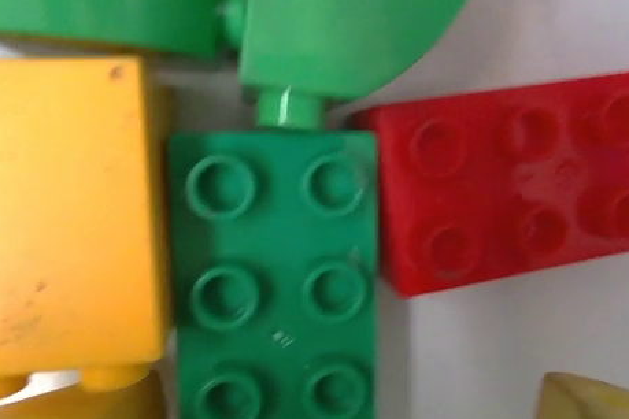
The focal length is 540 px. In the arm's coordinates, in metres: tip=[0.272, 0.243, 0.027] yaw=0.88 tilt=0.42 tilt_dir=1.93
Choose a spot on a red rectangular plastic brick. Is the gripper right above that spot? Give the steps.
Red rectangular plastic brick: pixel (525, 178)
Spot straight below the gripper: (351, 397)
Error right in the picture ≈ 0.027 m
Error up in the picture ≈ 0.039 m
Picture right, in the arm's axes = (cos(yaw), sin(yaw)) = (cos(0.88), sin(0.88)) = (0.637, 0.771)
Picture up, in the arm's axes = (-sin(yaw), cos(yaw)) = (-0.771, 0.637)
Move = error right * picture right + error up * picture up = 0.027 * (0.637, 0.771) + 0.039 * (-0.771, 0.637) = (-0.013, 0.046) m
New position = tip + move = (0.272, 0.243) + (-0.013, 0.046) = (0.259, 0.289) m
Length of the move = sqrt((-0.013)^2 + 0.046^2) = 0.048 m
Lined up (within 0.02 m)? 0.048 >= 0.02, so no
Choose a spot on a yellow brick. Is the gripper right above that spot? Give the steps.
Yellow brick: pixel (37, 270)
Spot straight below the gripper: (351, 397)
Error right in the picture ≈ -0.043 m
Error up in the picture ≈ 0.029 m
Picture right, in the arm's axes = (cos(yaw), sin(yaw)) = (cos(0.88), sin(0.88)) = (0.637, 0.771)
Picture up, in the arm's axes = (-sin(yaw), cos(yaw)) = (-0.771, 0.637)
Move = error right * picture right + error up * picture up = -0.043 * (0.637, 0.771) + 0.029 * (-0.771, 0.637) = (-0.050, -0.015) m
New position = tip + move = (0.272, 0.243) + (-0.050, -0.015) = (0.222, 0.228) m
Length of the move = sqrt((-0.050)^2 + (-0.015)^2) = 0.052 m
Lined up (within 0.02 m)? 0.052 >= 0.02, so no
